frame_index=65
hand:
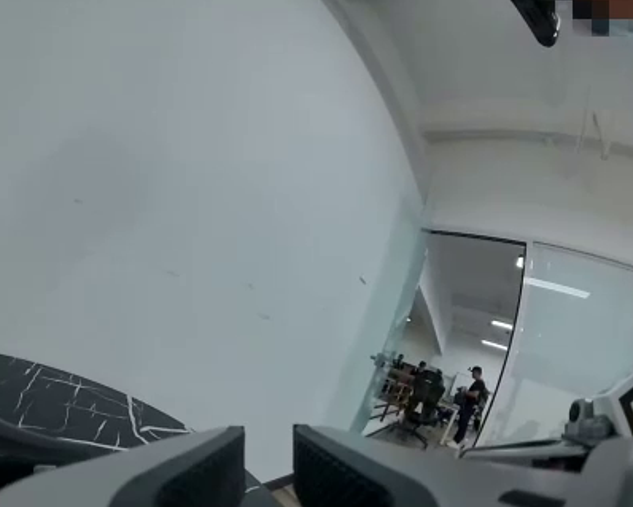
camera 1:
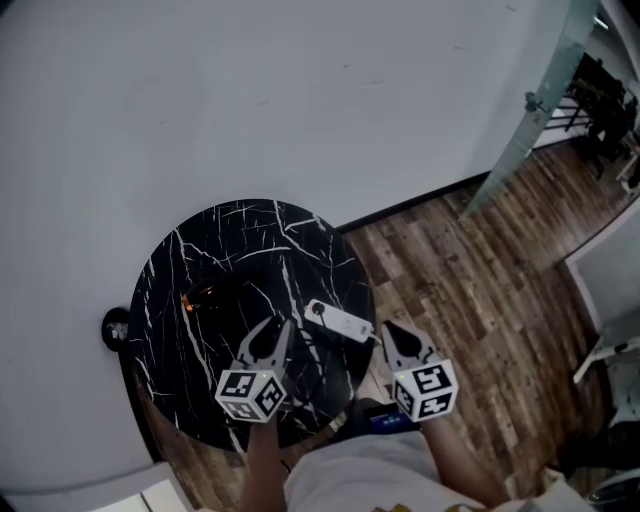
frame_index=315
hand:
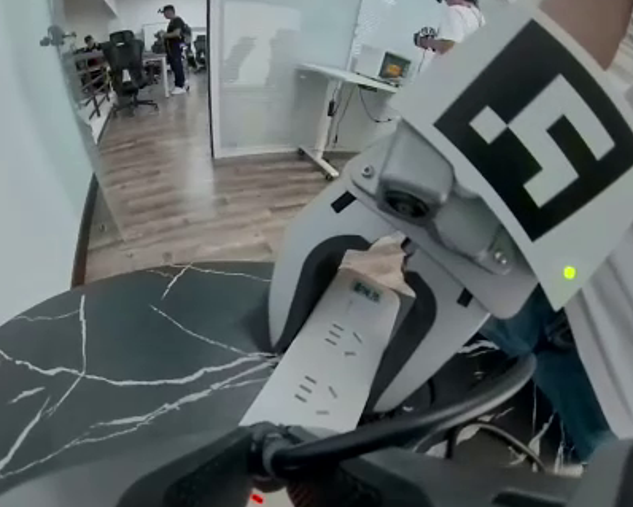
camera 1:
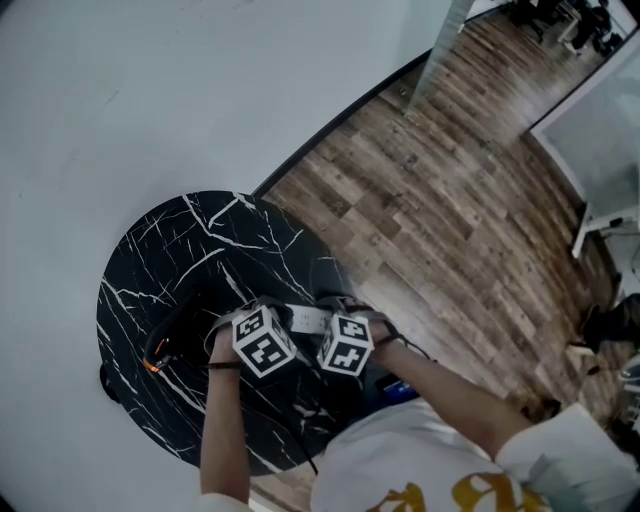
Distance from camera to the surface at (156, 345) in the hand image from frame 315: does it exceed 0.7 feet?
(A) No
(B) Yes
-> A
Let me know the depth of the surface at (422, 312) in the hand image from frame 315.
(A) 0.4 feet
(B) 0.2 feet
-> A
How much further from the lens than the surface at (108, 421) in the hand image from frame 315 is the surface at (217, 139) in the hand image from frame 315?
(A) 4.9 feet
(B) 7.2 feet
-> A
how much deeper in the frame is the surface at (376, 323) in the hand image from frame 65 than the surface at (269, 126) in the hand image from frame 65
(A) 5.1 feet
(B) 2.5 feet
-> B
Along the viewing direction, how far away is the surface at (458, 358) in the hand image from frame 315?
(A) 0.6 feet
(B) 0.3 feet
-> A
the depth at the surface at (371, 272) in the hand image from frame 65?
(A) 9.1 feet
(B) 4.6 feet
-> B
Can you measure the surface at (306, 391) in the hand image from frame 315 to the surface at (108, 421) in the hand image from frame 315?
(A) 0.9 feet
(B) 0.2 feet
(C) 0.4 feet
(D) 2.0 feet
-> C
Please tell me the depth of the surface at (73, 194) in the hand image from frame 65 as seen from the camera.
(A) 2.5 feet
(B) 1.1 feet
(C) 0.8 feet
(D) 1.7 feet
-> B
